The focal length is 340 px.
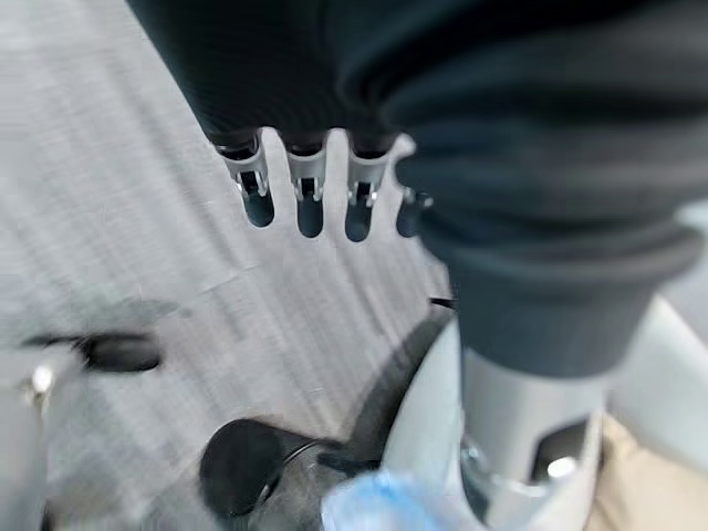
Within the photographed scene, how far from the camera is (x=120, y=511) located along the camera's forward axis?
1.629 feet

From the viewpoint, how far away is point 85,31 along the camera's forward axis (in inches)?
19.63

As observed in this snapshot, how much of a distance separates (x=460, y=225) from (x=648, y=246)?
2.7cm

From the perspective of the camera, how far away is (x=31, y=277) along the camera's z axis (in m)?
0.452

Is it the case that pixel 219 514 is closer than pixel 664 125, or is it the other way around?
pixel 664 125

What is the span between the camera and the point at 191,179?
580 millimetres

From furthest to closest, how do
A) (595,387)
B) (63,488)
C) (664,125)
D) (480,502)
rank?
1. (63,488)
2. (480,502)
3. (595,387)
4. (664,125)

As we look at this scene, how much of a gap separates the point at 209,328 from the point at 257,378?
126mm

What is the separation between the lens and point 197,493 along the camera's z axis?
0.557 metres

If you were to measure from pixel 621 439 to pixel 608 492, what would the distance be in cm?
10.9

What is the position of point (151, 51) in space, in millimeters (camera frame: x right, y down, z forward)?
(-336, -374, 552)

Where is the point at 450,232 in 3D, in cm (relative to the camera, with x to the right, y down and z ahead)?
(1.6, -0.9, 6.2)

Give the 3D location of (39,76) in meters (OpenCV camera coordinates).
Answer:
(-0.438, -0.284, 0.464)

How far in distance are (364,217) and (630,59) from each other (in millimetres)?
141

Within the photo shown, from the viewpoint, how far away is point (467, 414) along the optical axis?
8.3 cm

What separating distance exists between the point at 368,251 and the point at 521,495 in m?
0.760

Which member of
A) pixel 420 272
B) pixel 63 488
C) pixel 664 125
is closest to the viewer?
pixel 664 125

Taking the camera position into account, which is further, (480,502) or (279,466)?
(279,466)

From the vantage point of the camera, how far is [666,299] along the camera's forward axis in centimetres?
80.4

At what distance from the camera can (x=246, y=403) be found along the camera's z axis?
61.5 centimetres

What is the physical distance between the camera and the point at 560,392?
0.208 ft

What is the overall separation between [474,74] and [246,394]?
64.9 cm

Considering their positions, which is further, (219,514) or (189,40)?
(219,514)
